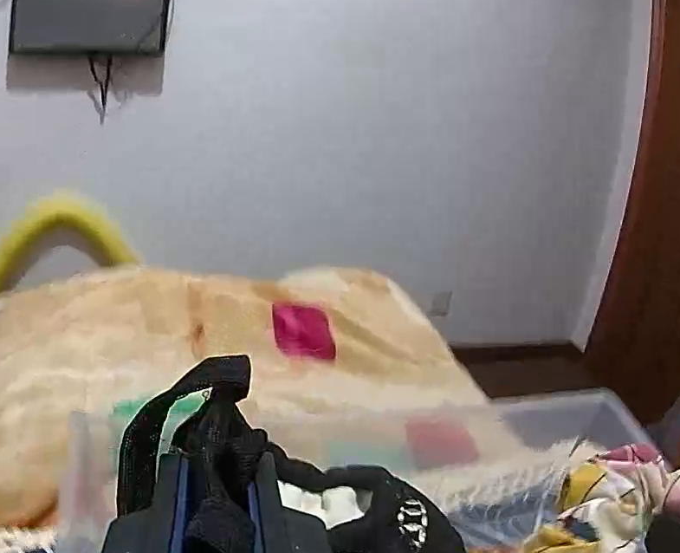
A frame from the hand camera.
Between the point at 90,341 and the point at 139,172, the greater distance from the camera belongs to the point at 139,172.
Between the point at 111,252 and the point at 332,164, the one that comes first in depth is the point at 111,252.
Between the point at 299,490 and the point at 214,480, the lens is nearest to the point at 214,480.
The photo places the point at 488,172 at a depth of 1.86 m.
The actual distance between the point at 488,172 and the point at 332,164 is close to 0.61 m.
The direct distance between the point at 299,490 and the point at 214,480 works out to 0.03 m.
